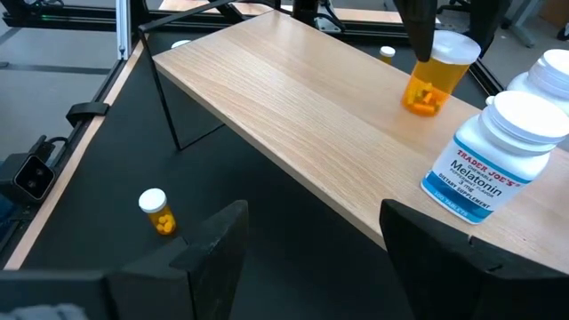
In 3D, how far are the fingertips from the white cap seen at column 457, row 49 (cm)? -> I estimate 21.2 cm.
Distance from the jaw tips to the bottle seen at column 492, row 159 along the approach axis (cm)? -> That'd be 6.2 cm.
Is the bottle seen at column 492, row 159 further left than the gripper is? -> no
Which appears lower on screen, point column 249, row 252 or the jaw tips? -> Point column 249, row 252 is lower in the photo.
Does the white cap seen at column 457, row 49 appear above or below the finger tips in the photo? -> The white cap seen at column 457, row 49 appears above the finger tips in the photo.
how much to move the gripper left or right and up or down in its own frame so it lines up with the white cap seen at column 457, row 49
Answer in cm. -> Go 13.0 cm right and 6.0 cm up.
